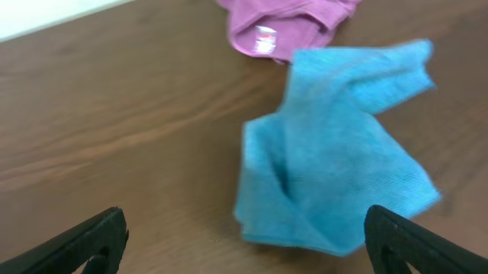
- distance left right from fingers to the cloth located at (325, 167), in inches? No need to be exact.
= 3 to the right
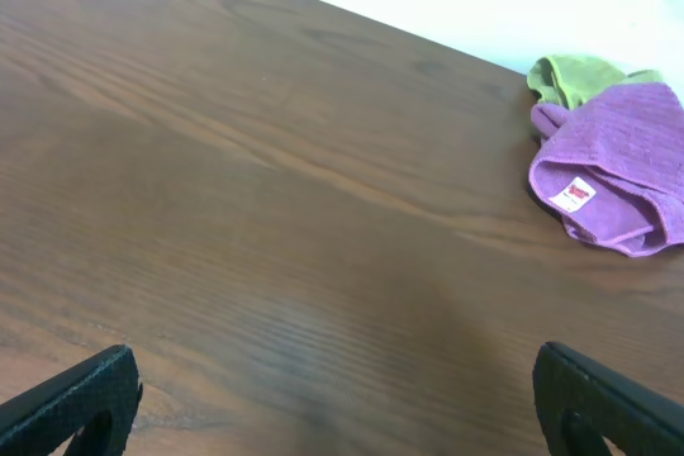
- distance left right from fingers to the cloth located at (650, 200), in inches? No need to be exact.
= 10 to the right
